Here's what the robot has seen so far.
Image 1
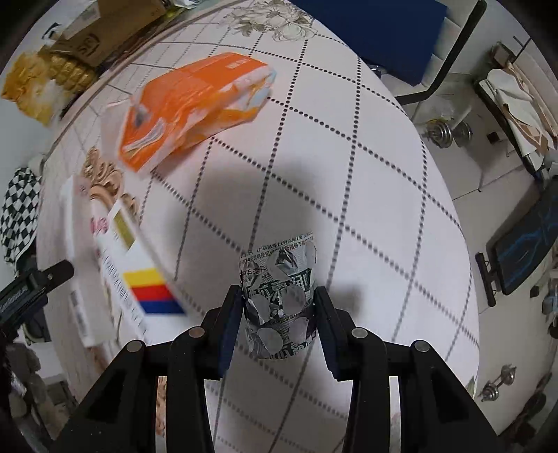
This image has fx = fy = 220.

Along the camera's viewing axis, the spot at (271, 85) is 7 inches out.
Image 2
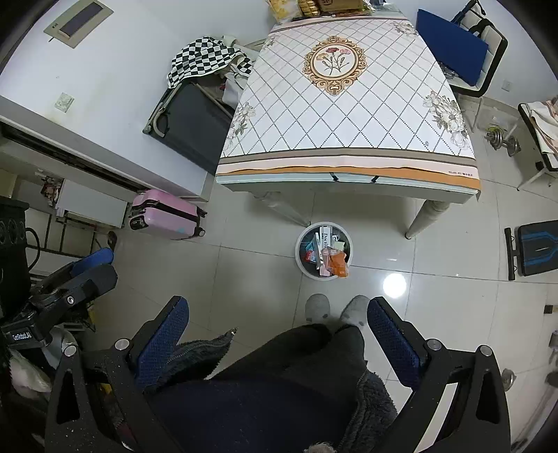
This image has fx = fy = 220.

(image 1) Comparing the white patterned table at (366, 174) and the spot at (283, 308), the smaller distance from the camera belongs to the spot at (283, 308).
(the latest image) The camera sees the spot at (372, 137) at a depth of 17 inches.
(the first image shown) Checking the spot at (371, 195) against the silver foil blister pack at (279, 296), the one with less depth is the silver foil blister pack at (279, 296).
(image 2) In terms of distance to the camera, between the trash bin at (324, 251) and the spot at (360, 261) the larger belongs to the spot at (360, 261).
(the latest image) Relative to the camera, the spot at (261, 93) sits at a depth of 24 inches.
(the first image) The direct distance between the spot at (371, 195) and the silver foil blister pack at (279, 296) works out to 4 inches.
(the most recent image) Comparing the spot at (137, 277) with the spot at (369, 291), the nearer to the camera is the spot at (369, 291).
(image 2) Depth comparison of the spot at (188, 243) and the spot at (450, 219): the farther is the spot at (188, 243).
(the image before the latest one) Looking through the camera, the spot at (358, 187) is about 6 inches away.
